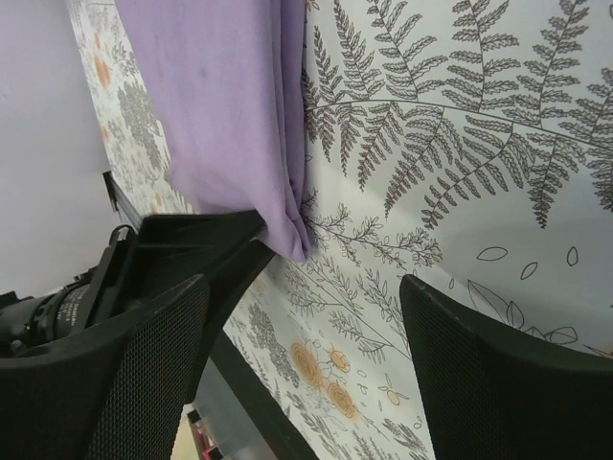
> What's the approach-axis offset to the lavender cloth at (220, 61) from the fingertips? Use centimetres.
~10.8 cm
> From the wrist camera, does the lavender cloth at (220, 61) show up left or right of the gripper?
left
